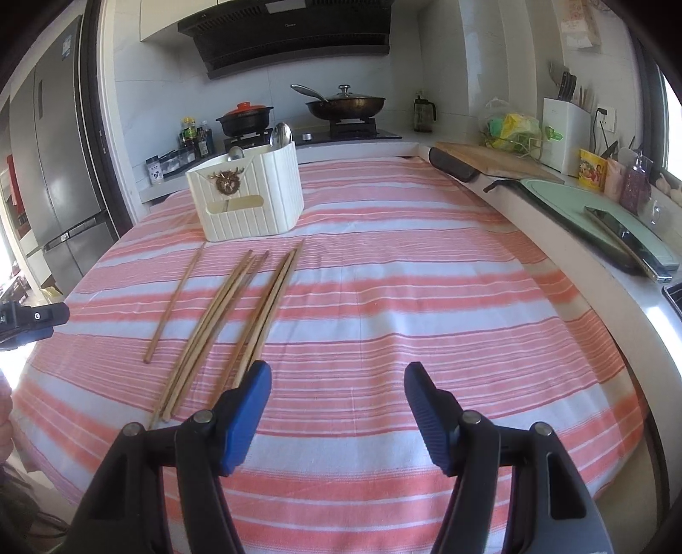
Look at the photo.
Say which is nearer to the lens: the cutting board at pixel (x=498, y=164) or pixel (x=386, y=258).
Pixel (x=386, y=258)
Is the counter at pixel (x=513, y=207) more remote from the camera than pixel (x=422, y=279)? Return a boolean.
True
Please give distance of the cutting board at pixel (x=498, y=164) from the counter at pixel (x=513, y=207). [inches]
6.3 inches
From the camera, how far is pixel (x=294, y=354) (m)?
0.209 metres
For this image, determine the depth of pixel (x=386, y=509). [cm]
10.8 centimetres
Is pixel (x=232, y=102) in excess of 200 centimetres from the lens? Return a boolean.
False
